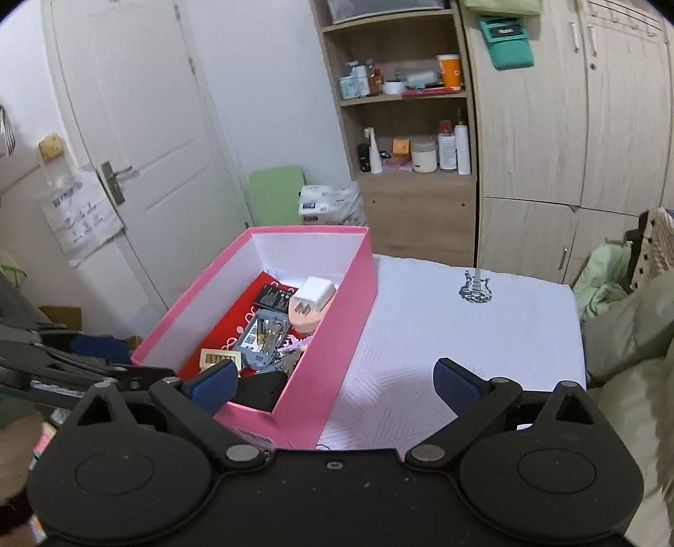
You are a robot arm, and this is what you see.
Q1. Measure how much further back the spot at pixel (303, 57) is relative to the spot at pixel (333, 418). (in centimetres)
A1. 84.7cm.

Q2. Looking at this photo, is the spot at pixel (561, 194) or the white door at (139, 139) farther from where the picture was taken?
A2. The white door at (139, 139).

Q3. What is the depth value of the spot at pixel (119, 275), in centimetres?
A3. 113.5cm.

